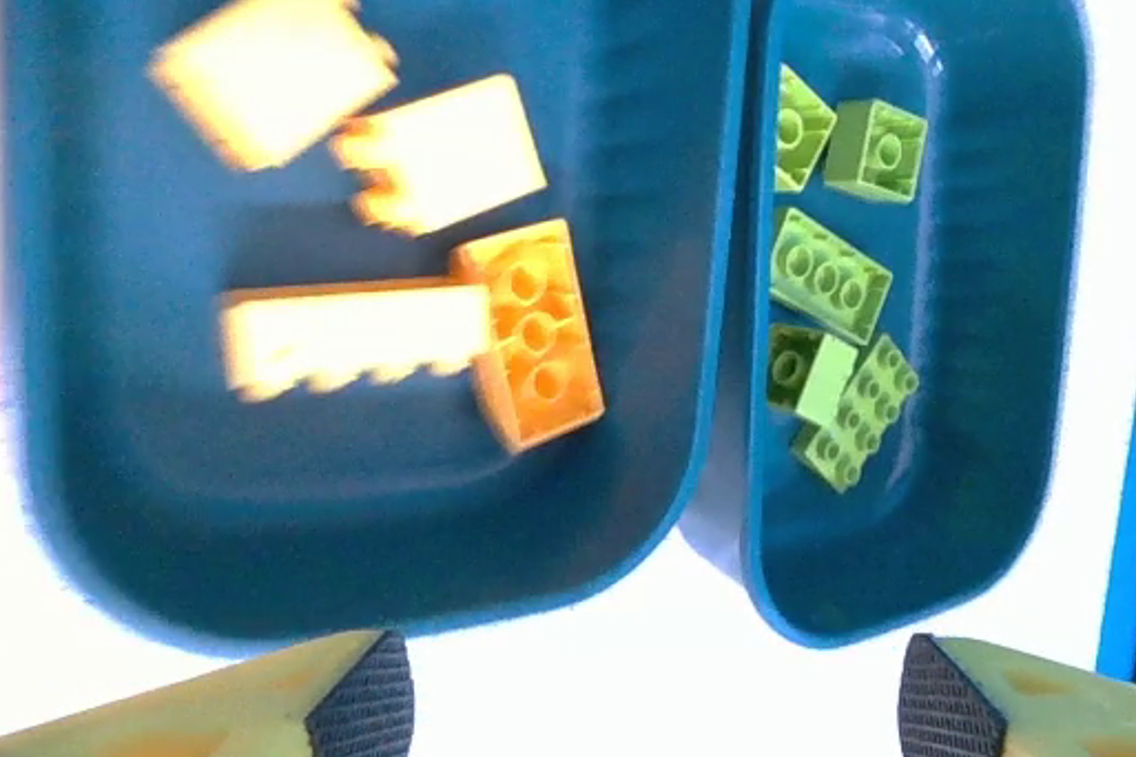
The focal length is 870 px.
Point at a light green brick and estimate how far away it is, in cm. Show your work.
Pixel: (878, 140)
Endpoints: (866, 197), (887, 104)
Span in pixels = √((887 - 866)² + (197 - 104)²) = 95 px
Real span ≈ 3.6 cm
Depth = focal length · real span / span in pixels = 870 · 3.6 / 95 = 33.0 cm
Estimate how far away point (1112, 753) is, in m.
0.067
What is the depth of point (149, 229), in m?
0.216
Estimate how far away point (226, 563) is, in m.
0.217
